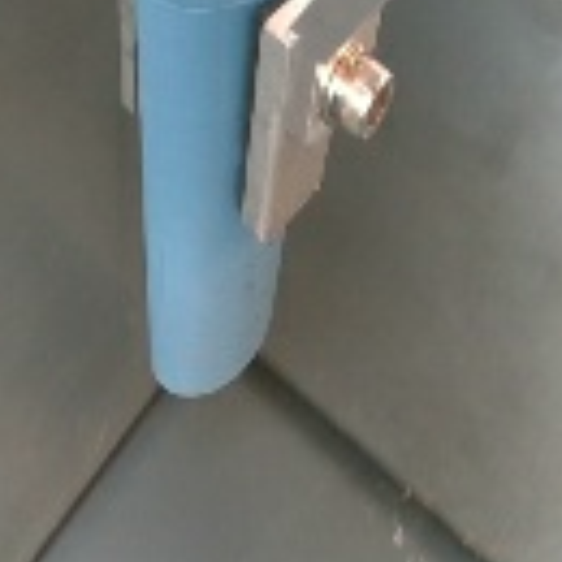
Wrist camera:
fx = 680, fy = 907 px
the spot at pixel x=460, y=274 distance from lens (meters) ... 0.233
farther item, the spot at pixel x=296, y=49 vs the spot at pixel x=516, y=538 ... spot at pixel x=516, y=538
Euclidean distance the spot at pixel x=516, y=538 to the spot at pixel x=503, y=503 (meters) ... 0.009
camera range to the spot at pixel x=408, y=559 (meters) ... 0.238
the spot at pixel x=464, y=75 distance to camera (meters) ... 0.232
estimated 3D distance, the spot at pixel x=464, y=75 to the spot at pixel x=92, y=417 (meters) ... 0.151
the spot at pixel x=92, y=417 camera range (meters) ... 0.230
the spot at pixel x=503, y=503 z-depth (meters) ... 0.228
